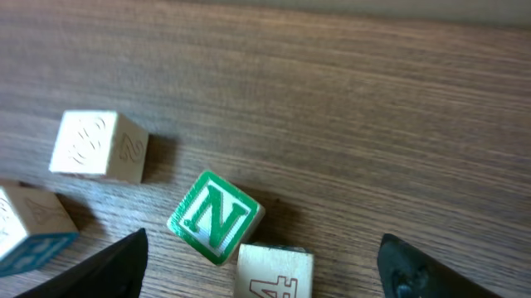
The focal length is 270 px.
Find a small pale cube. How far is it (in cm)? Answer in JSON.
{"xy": [39, 232], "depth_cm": 12.2}
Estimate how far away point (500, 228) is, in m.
0.13
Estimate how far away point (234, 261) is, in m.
0.13
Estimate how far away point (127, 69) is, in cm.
17.1
